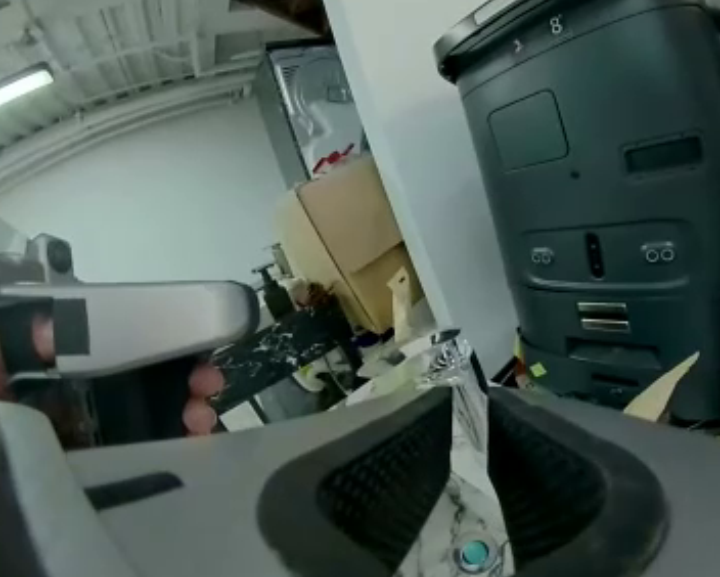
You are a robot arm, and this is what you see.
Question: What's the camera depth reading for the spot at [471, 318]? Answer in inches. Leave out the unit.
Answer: 33.9

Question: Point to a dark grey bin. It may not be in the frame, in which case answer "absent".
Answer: [624, 179]

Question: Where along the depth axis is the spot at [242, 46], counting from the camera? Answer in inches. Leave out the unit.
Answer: 89.3

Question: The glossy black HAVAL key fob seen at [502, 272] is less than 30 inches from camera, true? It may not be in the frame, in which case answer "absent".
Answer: absent

